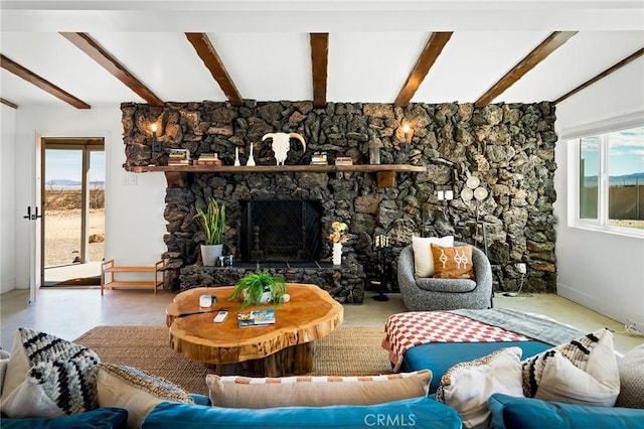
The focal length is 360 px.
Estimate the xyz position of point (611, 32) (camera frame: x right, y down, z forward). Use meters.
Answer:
(2.54, -1.59, 3.13)

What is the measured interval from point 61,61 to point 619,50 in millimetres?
5459

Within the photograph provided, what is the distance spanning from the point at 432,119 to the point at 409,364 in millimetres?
3771

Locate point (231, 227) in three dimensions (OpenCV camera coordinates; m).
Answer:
(-1.22, 0.17, 4.84)

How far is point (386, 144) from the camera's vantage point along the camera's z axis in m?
4.87

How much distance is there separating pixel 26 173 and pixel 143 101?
1.91m

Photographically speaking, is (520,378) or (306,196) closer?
(520,378)

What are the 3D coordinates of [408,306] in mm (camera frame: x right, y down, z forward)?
(938, 1004, 3889)

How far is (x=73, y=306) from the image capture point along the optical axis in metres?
4.13

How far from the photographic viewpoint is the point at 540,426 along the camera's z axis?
0.82 m

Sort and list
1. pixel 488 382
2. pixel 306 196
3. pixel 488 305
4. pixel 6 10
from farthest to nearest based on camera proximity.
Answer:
pixel 306 196 > pixel 488 305 > pixel 6 10 > pixel 488 382

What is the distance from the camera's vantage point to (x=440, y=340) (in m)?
2.11

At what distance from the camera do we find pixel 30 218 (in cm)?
417

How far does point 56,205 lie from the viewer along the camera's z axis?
6.80 meters

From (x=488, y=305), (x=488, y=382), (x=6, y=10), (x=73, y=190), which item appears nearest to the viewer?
(x=488, y=382)

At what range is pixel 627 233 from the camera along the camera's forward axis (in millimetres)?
3789

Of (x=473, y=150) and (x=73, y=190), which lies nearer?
(x=473, y=150)

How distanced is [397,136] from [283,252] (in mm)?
2220

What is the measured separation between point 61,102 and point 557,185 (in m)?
6.77

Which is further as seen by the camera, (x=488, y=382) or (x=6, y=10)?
(x=6, y=10)

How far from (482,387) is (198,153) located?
4.57 metres

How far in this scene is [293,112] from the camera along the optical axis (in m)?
4.81

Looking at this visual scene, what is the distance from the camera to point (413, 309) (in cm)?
382
